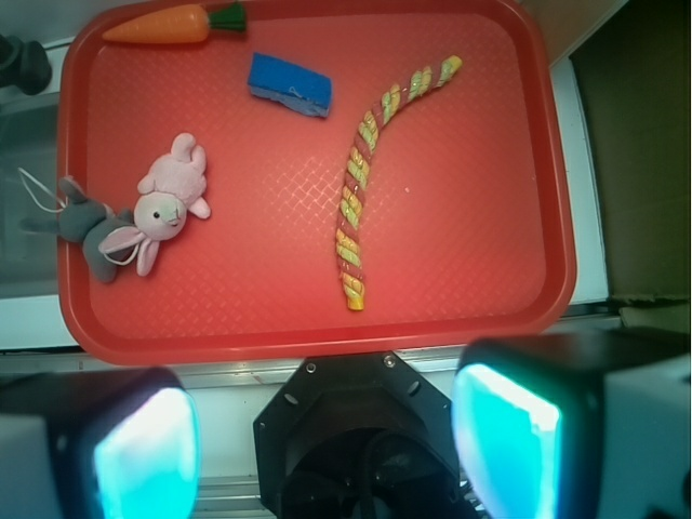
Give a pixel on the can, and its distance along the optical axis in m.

I can't answer that: there isn't a can in the photo.

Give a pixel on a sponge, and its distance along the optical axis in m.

289,82, 0.277 meters

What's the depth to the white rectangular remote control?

I can't answer that: there isn't a white rectangular remote control in the photo.

